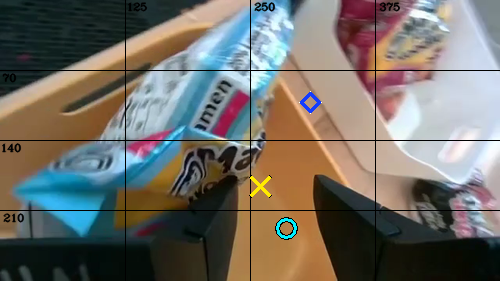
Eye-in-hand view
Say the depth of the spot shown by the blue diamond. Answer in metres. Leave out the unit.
0.249
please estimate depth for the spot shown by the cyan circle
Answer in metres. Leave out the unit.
0.216
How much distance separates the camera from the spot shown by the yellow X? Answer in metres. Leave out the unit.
0.211
